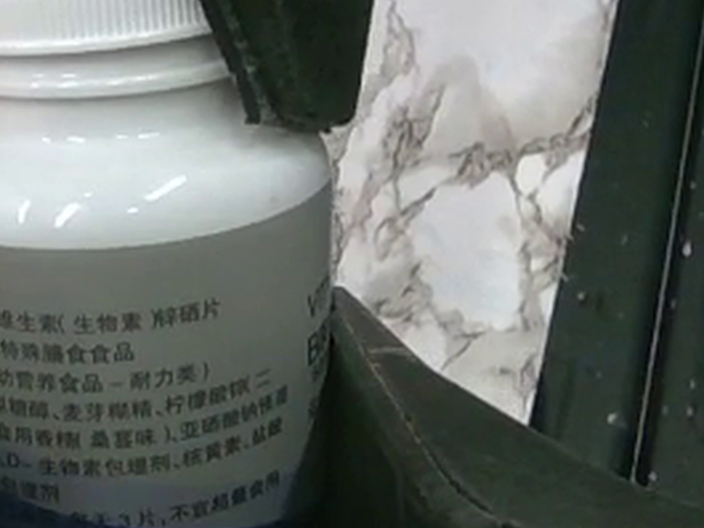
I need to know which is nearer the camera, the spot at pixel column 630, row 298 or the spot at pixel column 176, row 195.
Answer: The spot at pixel column 176, row 195
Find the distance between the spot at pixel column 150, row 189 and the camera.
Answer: About 0.093 meters
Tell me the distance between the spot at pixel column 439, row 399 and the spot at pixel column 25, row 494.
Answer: About 0.042 meters
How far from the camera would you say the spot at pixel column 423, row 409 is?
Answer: About 0.102 meters
